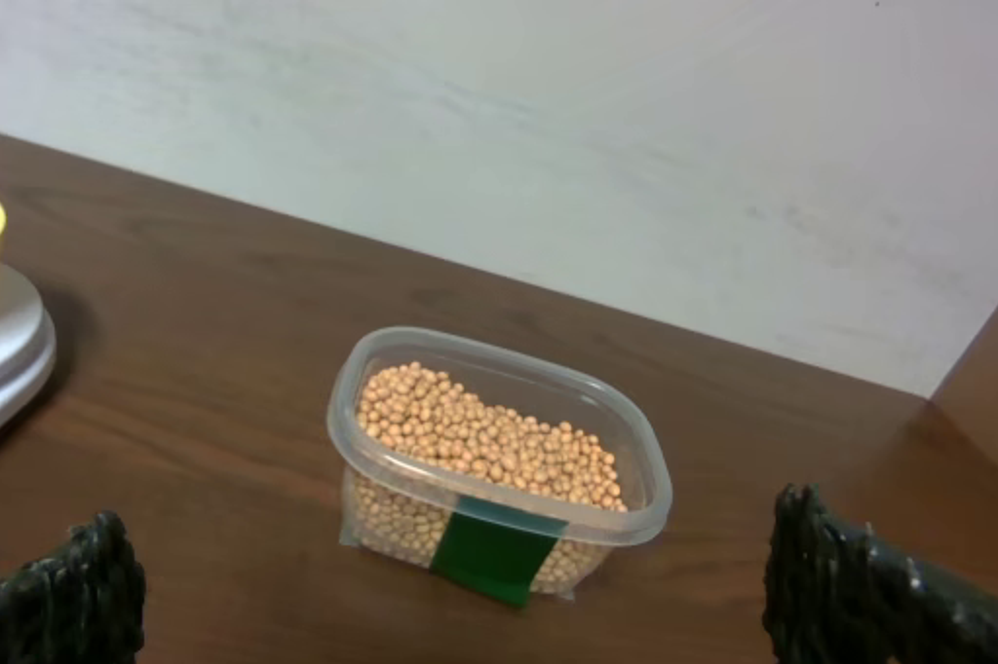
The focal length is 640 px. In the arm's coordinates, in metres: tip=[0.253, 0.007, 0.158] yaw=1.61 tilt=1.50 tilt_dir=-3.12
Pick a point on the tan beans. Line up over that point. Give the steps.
Tan beans: pixel (484, 433)
Going straight down, the gripper lands: below the picture
Error right in the picture ≈ 0.049 m
Error up in the picture ≈ 0.189 m
Picture right, in the arm's axes = (cos(yaw), sin(yaw)) = (cos(1.61), sin(1.61)) = (-0.039, 0.999)
Picture up, in the arm's axes = (-sin(yaw), cos(yaw)) = (-0.999, -0.039)
Move = error right * picture right + error up * picture up = 0.049 * (-0.039, 0.999) + 0.189 * (-0.999, -0.039) = (-0.191, 0.042) m
Goal = tip + move = (0.253, 0.007) + (-0.191, 0.042) = (0.062, 0.049) m
Length of the move = sqrt((-0.191)^2 + 0.042^2) = 0.196 m
Already lined up (within 0.02 m)? 0.196 >= 0.02, so no
